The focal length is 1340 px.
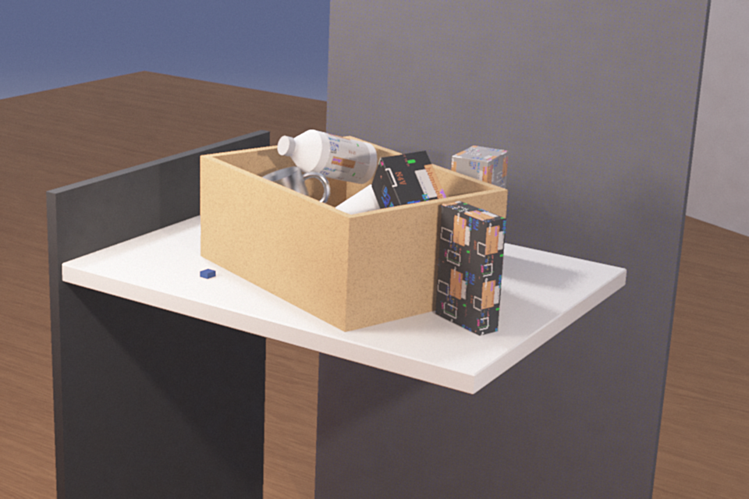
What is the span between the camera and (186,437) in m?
2.520

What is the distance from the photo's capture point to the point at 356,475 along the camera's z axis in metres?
2.949

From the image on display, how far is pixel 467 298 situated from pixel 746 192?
3.701 m

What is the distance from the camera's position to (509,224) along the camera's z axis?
2.596 m

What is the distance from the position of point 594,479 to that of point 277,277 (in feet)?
3.088

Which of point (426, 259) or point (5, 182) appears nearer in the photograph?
point (426, 259)

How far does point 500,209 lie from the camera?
2.027m

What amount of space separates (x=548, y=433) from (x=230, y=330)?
0.665m

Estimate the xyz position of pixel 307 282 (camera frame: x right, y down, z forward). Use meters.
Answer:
(-0.098, 0.049, 1.956)

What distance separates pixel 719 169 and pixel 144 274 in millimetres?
3801

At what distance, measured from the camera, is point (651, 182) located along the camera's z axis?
7.950 ft

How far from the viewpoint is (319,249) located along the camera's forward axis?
191.8cm

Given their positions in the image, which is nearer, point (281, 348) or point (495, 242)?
point (495, 242)

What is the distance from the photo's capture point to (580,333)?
2574 millimetres

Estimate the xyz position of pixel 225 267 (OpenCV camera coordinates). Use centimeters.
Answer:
(-23.9, 2.8, 213.9)

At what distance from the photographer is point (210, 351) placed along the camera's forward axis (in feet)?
8.303

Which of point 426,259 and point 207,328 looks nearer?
point 426,259

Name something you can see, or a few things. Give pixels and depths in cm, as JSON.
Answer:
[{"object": "box", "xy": [470, 267], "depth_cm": 189.9}]
